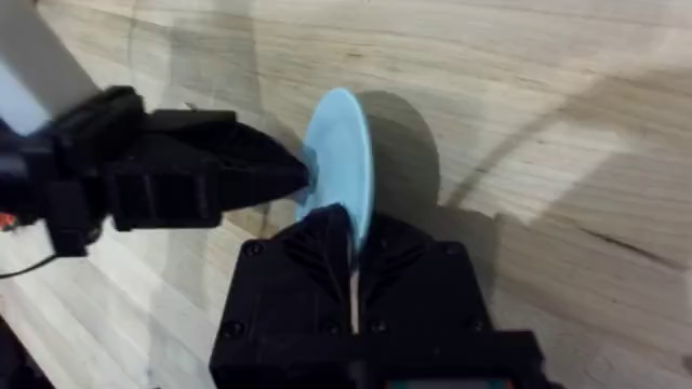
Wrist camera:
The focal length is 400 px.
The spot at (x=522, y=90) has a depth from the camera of 196 millimeters.
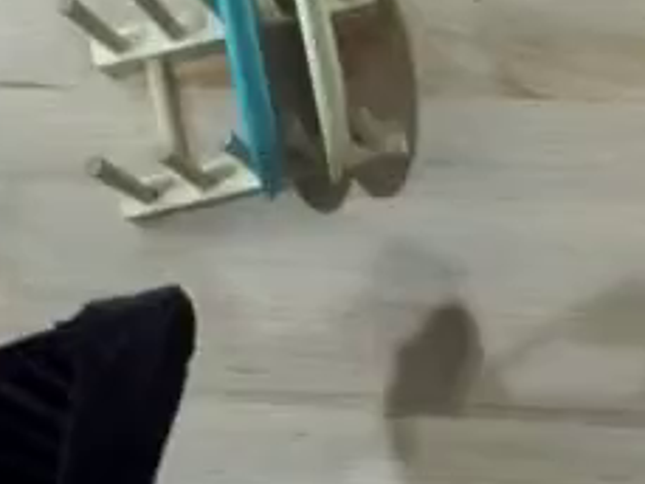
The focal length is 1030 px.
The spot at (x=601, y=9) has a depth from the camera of 437 millimeters.
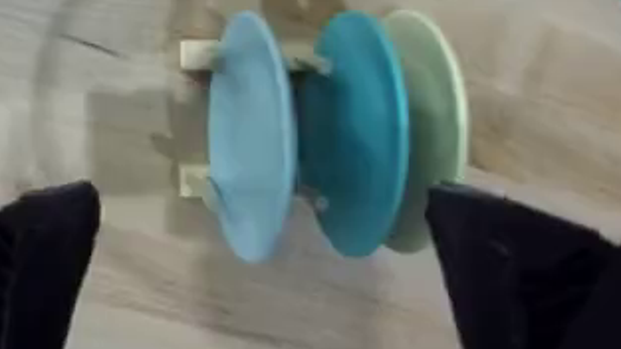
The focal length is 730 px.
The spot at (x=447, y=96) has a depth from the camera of 298 millimeters.
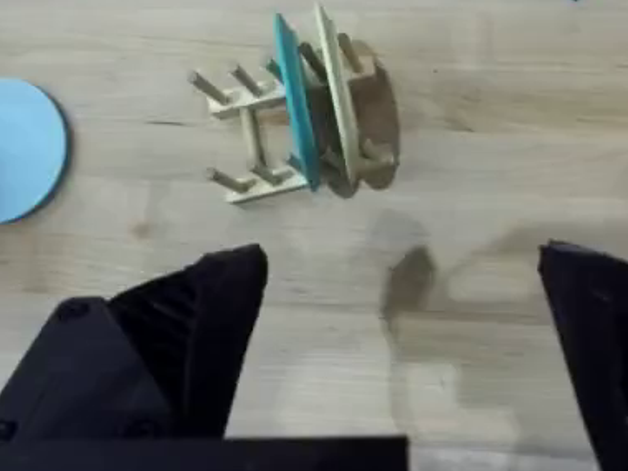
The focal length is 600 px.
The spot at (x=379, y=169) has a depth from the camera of 443 millimeters.
